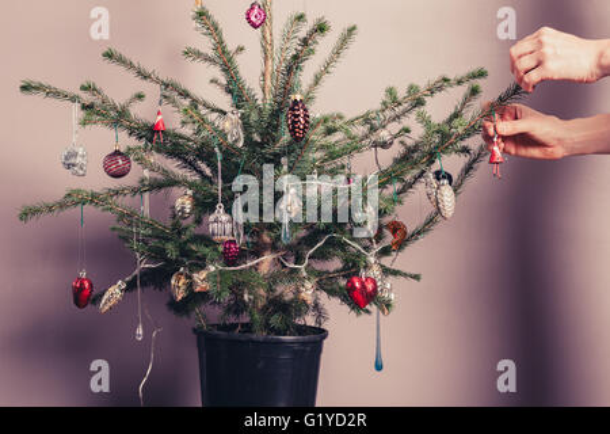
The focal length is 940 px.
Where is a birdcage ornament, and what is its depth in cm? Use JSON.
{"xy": [220, 225], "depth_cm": 137.7}
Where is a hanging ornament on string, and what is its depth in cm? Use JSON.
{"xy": [140, 263], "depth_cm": 154.1}
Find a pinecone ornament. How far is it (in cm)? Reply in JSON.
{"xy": [297, 118], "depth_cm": 132.4}
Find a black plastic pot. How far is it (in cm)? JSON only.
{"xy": [259, 369], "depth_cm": 142.2}
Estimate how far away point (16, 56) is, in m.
1.802
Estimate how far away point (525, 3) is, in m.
1.908
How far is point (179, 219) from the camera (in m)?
1.462
